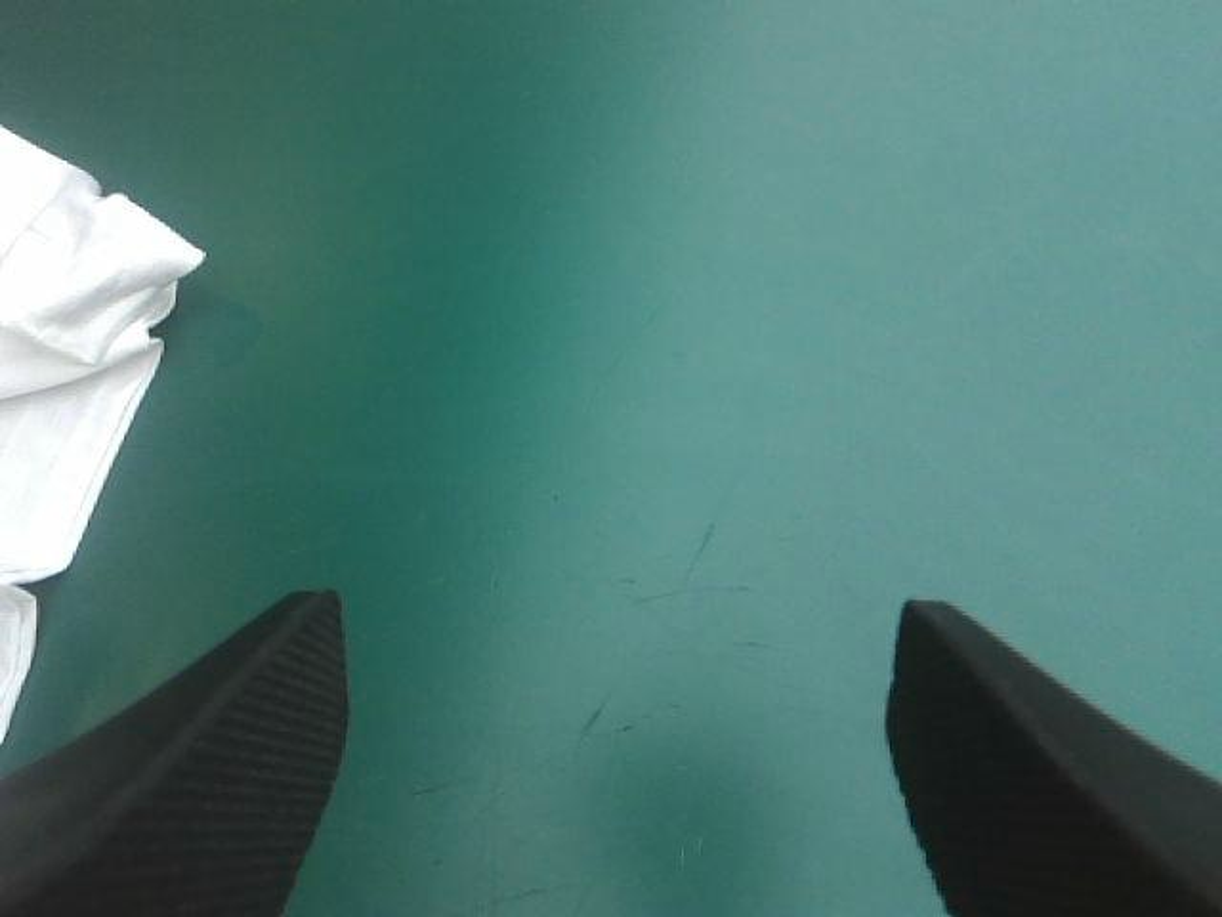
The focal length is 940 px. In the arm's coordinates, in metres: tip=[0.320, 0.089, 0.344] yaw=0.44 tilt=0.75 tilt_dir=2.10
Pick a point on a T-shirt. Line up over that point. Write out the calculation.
T-shirt: at (67, 306)
Where the gripper would land: (660, 752)
Offset right in the picture: about -0.246 m
Offset up in the picture: about 0.172 m
Picture right, in the arm's axes = (cos(yaw), sin(yaw)) = (cos(0.44), sin(0.44)) = (0.905, 0.426)
Picture up, in the arm's axes = (-sin(yaw), cos(yaw)) = (-0.426, 0.905)
Move = offset right * picture right + offset up * picture up = -0.246 * (0.905, 0.426) + 0.172 * (-0.426, 0.905) = (-0.296, 0.051) m
New position = tip + move = (0.320, 0.089) + (-0.296, 0.051) = (0.024, 0.140) m
Length of the move = sqrt((-0.296)^2 + 0.051^2) = 0.300 m
Lined up before moving (within 0.02 m)? 0.300 >= 0.02, so no
